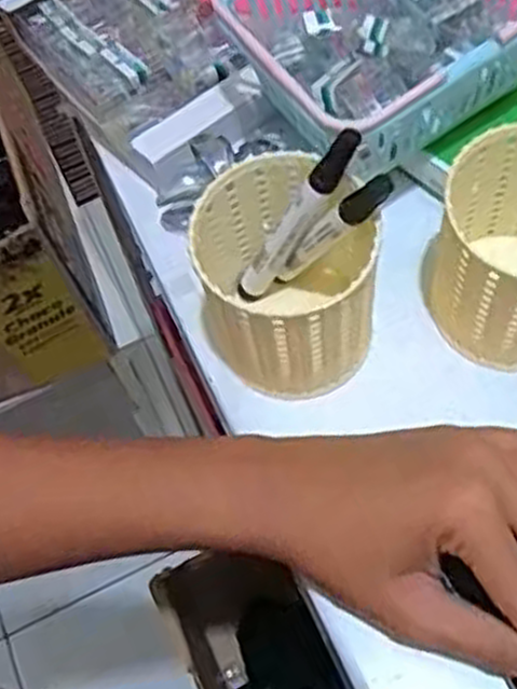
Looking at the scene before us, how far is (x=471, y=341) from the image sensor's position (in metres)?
0.433

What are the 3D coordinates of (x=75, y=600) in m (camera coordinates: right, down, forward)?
(-0.297, 0.412, 1.476)

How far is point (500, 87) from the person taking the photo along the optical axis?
46.3 centimetres

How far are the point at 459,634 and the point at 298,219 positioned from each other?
0.192 m

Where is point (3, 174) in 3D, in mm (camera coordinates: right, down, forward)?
(-260, -178, 884)

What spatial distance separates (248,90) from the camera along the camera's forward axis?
1.674 feet

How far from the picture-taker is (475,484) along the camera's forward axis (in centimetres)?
34.9

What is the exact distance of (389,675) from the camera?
712 mm

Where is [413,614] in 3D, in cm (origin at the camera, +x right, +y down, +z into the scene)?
(6.4, 10.9, 36.4)

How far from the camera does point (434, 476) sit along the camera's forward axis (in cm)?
36.0

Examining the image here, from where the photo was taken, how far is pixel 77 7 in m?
0.562

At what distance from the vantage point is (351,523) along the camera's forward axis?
14.39 inches

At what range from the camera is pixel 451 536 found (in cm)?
34.7
